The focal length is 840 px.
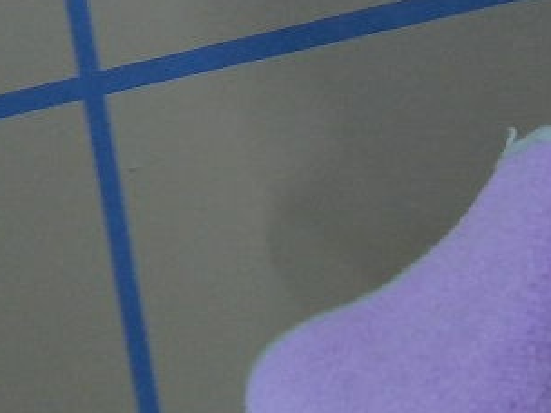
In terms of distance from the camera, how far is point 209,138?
349 mm

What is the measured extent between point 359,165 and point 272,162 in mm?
36

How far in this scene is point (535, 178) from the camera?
0.741 ft

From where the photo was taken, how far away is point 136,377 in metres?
0.372

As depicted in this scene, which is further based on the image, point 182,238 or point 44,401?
point 44,401

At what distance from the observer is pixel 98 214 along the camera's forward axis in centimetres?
36.9

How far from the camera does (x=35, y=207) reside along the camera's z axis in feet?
1.239

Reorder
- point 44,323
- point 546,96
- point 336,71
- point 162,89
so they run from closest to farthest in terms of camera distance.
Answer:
1. point 546,96
2. point 336,71
3. point 162,89
4. point 44,323

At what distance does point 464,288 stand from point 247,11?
17.1 cm

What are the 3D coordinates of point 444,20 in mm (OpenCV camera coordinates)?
(65, -71, 314)

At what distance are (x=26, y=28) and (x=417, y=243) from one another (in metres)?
0.192

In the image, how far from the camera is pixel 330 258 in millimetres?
339

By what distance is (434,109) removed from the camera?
319 millimetres

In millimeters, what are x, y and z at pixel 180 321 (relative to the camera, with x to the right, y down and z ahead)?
(-40, 48, 363)

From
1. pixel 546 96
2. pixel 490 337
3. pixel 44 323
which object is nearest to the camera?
pixel 490 337

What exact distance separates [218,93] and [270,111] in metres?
0.024

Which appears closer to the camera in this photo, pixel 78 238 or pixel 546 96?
pixel 546 96

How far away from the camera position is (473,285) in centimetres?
21.1

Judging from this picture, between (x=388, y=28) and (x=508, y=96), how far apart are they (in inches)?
2.11

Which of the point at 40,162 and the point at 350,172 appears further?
the point at 40,162

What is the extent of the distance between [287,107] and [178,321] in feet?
0.335

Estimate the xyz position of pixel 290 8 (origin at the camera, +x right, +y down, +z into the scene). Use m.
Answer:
(0.006, -0.079, 0.332)

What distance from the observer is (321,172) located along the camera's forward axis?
0.336 meters
